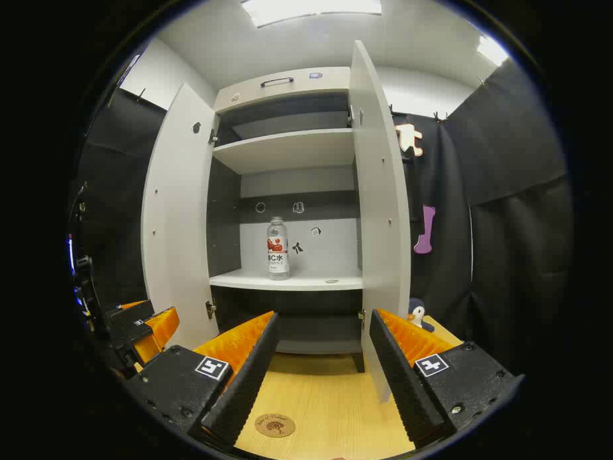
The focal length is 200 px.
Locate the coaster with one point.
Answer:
[275, 426]

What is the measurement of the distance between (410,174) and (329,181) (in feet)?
1.685

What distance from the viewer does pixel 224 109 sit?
0.516 m

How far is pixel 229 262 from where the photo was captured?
72.0 centimetres

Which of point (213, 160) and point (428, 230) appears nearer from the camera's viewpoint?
point (213, 160)

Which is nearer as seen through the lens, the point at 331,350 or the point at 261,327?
the point at 261,327

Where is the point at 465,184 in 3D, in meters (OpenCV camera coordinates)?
(0.915, -0.328, 0.852)

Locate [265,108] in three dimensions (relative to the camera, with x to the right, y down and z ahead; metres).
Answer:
(-0.148, -0.484, 0.554)

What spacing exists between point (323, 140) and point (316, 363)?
2.584 ft

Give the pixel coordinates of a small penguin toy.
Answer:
(417, 314)

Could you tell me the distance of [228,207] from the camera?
0.737 metres

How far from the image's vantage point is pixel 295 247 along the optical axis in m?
0.791

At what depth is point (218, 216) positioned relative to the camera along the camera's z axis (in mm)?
664

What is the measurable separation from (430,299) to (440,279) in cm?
13.9

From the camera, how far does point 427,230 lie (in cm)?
91.7

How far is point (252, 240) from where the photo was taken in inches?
32.52

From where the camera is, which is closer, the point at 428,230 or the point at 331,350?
the point at 331,350

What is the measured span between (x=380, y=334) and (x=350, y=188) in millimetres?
702

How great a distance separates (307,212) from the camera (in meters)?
0.783

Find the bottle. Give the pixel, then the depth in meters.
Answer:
(277, 249), 0.570 meters
